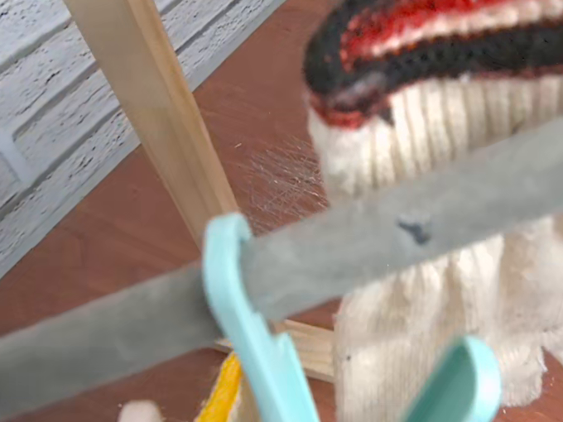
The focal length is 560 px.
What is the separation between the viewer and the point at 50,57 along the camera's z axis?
1.646 ft

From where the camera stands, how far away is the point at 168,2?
0.584 m

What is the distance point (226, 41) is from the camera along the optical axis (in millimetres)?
670

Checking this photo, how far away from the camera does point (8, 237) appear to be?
519 mm

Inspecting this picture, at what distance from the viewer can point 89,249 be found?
494 millimetres

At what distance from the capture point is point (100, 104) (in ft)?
1.819

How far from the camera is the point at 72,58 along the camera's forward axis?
517 millimetres

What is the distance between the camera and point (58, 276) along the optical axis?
1.579 ft

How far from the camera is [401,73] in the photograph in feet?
0.259
